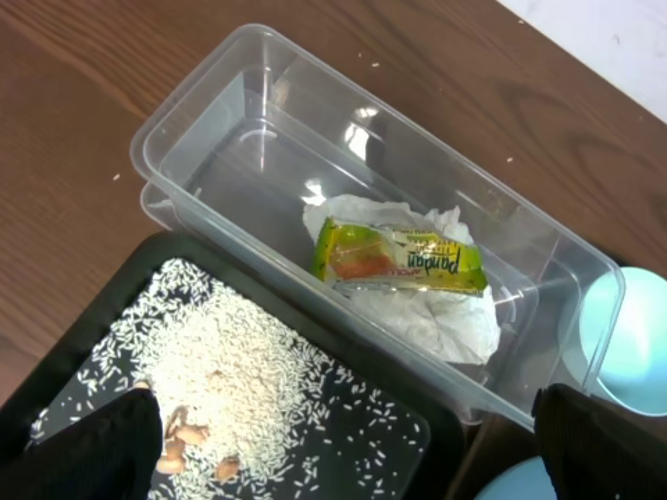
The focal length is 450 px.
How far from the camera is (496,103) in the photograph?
1.513ft

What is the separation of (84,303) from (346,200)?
21.1 centimetres

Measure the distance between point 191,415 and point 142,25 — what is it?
1.111 ft

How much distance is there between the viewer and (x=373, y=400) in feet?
1.163

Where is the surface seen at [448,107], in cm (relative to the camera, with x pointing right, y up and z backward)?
(11.5, 14.2, -44.8)

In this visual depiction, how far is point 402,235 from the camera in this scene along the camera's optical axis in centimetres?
35.4

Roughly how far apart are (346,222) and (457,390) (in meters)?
0.152

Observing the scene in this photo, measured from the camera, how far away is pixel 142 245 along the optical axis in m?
0.352

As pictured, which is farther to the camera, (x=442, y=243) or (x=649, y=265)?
(x=649, y=265)

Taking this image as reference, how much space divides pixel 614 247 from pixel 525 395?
19.6 centimetres

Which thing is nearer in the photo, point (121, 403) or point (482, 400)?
point (121, 403)

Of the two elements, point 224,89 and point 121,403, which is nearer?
point 121,403

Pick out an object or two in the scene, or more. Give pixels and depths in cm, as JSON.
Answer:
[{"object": "snack wrapper", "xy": [399, 260], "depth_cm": 34.7}, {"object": "napkin", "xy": [438, 313], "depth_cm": 35.2}]

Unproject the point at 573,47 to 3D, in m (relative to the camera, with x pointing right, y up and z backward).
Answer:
(0.270, 0.228, -0.498)

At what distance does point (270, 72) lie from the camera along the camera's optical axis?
0.336 metres

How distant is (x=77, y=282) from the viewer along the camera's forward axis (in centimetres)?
33.8

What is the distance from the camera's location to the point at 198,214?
11.17 inches

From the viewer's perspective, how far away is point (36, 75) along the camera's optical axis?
376mm
